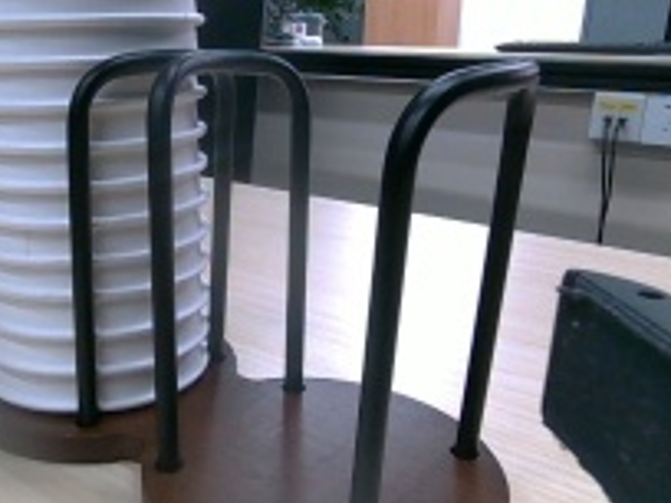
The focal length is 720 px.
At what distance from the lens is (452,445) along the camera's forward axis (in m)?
0.233

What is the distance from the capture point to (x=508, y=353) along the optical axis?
33.4 cm

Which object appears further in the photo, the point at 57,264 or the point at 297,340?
the point at 297,340

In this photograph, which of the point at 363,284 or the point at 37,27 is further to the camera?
the point at 363,284

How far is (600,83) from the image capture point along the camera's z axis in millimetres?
1358

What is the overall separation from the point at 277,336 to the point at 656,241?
131.5 cm

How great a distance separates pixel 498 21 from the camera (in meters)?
4.179

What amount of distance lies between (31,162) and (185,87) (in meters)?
0.053

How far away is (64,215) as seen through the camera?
0.687ft

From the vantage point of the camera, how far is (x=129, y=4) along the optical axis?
205 millimetres

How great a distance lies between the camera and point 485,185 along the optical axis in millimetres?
1574

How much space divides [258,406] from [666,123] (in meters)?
1.339

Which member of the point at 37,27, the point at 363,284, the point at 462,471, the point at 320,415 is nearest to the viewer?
the point at 37,27

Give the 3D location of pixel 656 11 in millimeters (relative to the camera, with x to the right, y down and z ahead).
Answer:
(1256, -963, 3146)

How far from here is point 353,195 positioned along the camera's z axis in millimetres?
1709

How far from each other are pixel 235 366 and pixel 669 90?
1243 millimetres

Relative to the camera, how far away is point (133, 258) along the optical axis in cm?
22.2

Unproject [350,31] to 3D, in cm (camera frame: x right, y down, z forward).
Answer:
(6.9, -134.4, 446.6)

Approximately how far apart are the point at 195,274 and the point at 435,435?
0.313 feet

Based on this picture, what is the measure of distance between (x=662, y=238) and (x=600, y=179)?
0.520ft

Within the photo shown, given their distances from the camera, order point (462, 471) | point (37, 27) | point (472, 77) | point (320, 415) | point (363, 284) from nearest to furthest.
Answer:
point (472, 77)
point (37, 27)
point (462, 471)
point (320, 415)
point (363, 284)

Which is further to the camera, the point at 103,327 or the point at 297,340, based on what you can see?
the point at 297,340

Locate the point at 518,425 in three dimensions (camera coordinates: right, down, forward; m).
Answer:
(0.064, 0.063, 0.272)
